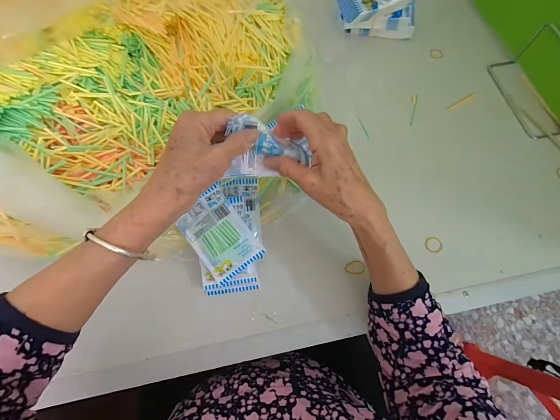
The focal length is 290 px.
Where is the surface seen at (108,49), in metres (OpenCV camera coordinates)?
(-0.260, -0.242, 0.430)

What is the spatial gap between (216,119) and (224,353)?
0.262 metres

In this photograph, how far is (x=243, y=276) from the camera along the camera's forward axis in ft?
1.136

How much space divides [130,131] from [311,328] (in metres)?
0.365

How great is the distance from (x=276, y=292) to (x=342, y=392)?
0.494ft

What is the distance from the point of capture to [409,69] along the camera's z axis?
0.482 m

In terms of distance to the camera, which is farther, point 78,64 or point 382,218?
point 78,64

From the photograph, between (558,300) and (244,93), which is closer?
(244,93)

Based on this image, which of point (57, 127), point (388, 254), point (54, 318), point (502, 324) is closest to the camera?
point (54, 318)

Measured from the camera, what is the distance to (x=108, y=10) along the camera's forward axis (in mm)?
415

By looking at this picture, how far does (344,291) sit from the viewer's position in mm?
362

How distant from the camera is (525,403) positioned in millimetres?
750

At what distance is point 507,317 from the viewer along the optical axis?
0.845 meters

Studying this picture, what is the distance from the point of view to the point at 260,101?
414 millimetres

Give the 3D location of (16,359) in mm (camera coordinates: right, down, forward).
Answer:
(-186, 106, 202)

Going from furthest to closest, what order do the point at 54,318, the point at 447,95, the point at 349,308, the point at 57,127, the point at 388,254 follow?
the point at 447,95 → the point at 57,127 → the point at 349,308 → the point at 388,254 → the point at 54,318

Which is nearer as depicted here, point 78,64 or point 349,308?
point 349,308

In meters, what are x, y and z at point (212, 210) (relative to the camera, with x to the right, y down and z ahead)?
(-0.081, 0.001, 0.342)

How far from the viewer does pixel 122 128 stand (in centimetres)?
41.4

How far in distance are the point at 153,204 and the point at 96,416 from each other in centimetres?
50.9

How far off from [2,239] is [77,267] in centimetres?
19.5

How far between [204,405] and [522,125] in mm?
586

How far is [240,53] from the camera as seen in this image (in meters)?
0.426
